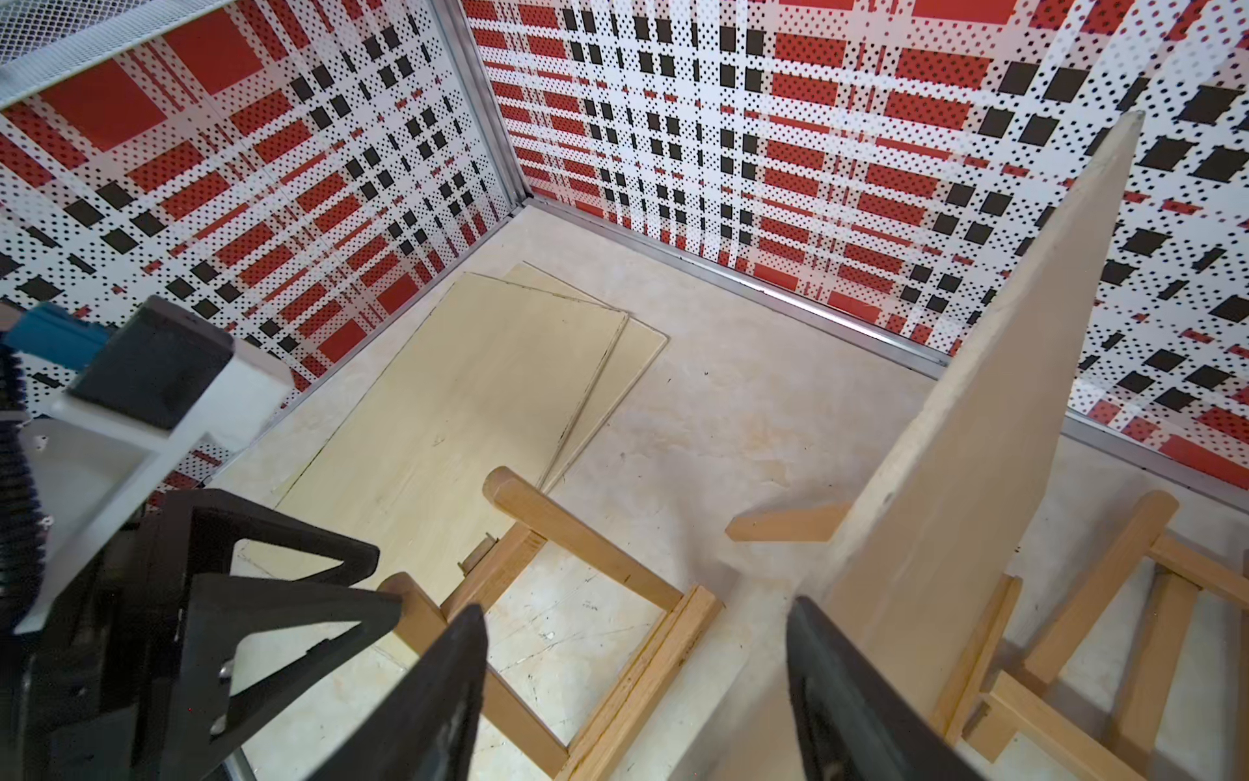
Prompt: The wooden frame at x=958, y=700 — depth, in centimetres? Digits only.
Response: 31.4

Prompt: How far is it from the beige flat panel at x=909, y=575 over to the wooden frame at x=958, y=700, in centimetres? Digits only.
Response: 24.2

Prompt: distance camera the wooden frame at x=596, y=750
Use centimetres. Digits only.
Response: 32.8

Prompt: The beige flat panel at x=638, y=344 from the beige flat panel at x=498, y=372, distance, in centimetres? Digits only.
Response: 19.6

